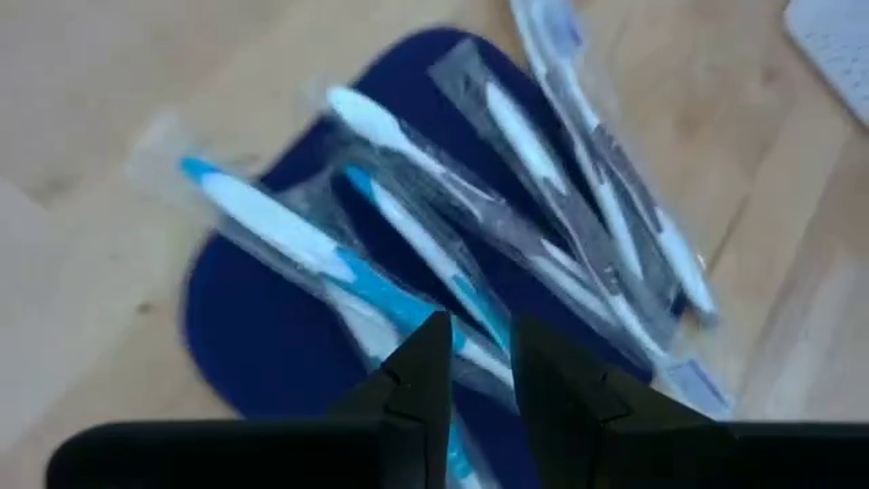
(1) How much should the hand move in the plane normal to the approach direction to point right at the toothbrush near [291, 235]? Tell me briefly.
Solution: 6.2cm to the left and 0.6cm up, roughly.
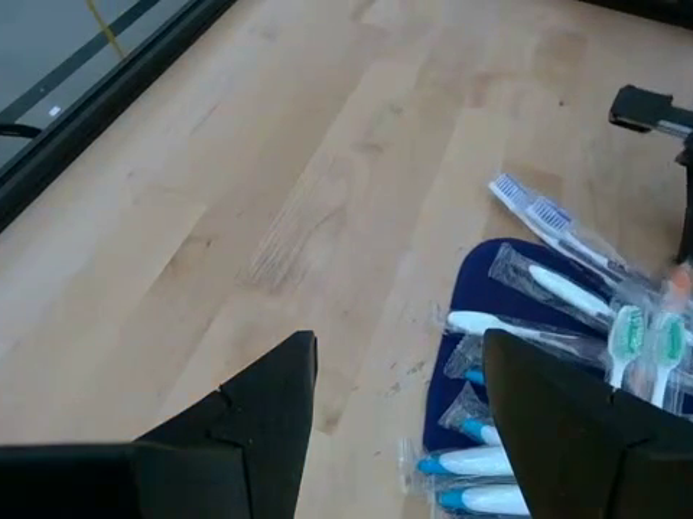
(2) How much should the hand move in the plane normal to the approach direction to point right at the toothbrush near [488, 498]? Tell me briefly.
Solution: 5.7cm to the right and 13.4cm down, roughly.
